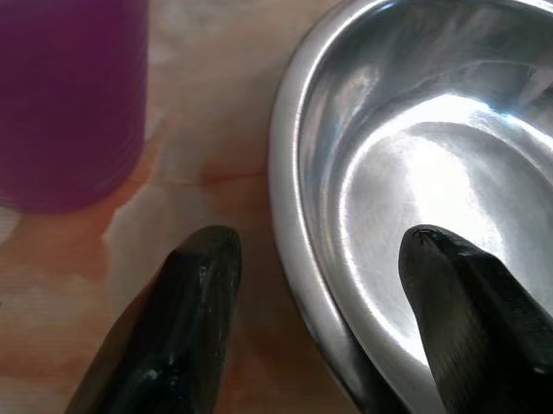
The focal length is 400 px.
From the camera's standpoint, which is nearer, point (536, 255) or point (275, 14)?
point (536, 255)

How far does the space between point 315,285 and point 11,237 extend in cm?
9.5

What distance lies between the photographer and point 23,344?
0.363 feet

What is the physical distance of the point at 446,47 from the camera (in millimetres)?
153

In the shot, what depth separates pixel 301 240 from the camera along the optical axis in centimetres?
9.1

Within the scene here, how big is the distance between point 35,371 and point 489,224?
0.519 feet

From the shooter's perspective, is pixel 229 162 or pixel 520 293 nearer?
pixel 520 293

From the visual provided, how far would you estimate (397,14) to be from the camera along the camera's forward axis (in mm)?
133

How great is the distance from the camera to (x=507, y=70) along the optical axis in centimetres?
16.8

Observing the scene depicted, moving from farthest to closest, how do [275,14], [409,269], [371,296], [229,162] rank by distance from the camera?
[275,14]
[229,162]
[371,296]
[409,269]

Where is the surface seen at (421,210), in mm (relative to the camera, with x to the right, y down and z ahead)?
(56, 1, 150)

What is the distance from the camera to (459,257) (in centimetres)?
7.7

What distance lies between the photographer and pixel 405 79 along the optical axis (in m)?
0.156

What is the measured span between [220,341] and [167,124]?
0.093 meters

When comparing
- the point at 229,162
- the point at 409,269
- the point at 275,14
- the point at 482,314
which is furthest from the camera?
the point at 275,14

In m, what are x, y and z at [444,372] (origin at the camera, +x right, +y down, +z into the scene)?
(0.033, 0.033, 0.075)

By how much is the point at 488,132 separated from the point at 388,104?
0.174 ft

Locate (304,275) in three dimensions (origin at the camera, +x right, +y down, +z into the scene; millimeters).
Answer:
(6, 16, 90)

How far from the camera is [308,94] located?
0.103 meters

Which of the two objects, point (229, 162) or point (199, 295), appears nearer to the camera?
point (199, 295)

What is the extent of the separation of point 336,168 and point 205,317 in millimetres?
91

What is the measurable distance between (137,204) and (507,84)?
16.2 cm

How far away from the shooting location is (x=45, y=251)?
0.121 meters
